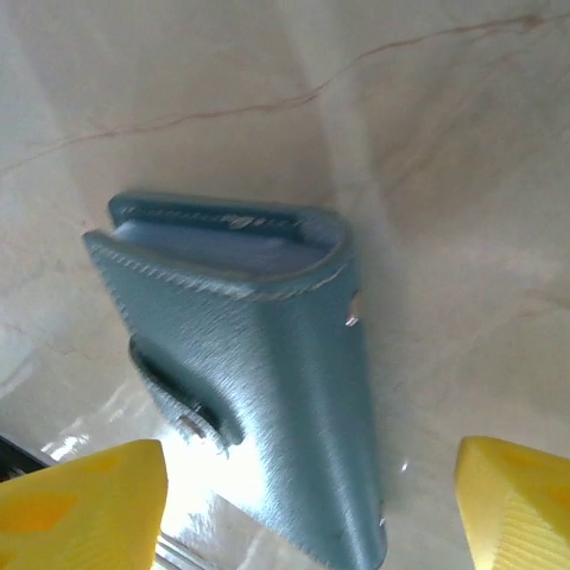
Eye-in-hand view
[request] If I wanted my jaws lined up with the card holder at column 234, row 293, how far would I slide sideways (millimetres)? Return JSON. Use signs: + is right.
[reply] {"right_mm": -14}
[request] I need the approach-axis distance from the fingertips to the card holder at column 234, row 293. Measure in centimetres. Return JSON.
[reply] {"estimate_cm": 0.8}
